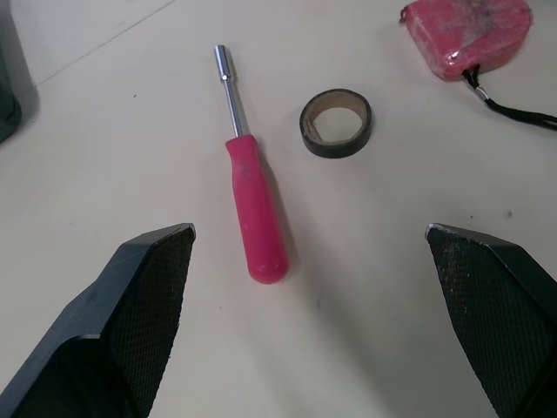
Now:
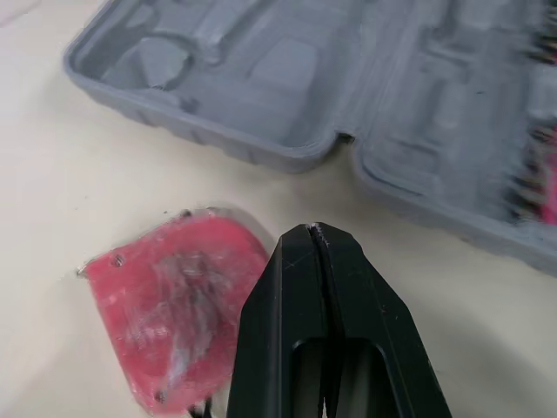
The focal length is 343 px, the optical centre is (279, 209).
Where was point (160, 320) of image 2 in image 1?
[456, 23]
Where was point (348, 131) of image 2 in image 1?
out of view
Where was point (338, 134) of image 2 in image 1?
out of view
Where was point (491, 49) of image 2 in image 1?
out of view
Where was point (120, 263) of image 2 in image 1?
[430, 1]
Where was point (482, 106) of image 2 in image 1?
out of view
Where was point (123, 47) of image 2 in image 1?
out of view
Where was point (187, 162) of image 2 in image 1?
out of view
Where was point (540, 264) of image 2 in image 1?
out of view
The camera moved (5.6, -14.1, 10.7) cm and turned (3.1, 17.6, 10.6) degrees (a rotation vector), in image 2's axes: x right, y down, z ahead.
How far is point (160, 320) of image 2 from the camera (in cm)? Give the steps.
Same point in image 1: (456, 23)
Lens distortion: small
Without the rotation = (456, 23) rotated by (-3.1, -17.6, -10.6) degrees = (305, 44)
Shift in y = 44 − 320 = -276 px
Pixels from centre = 44 − 209 = -165 px
Depth = (focal length × move down − pixels from centre × move ahead) ÷ shift = (343 × (-14.1) − (-165) × 10.7) ÷ (-276) = (-4836.3 − (-1765.5)) ÷ (-276) = -3070.8 ÷ (-276) = 11.1 cm
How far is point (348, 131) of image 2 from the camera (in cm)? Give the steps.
Same point in image 1: out of view, so can't triangulate
Estimated depth ≈ 14.1 cm
